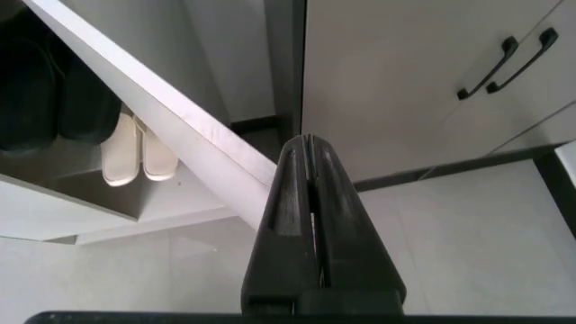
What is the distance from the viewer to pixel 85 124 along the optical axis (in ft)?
1.297

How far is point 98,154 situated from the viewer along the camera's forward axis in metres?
0.613

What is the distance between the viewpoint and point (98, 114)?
400 mm

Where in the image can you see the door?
[171, 103]

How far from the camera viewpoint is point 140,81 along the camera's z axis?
178 millimetres

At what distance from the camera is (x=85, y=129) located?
0.395 meters

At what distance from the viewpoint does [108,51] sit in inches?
7.36

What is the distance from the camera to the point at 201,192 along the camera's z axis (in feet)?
2.824

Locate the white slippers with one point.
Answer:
[135, 153]
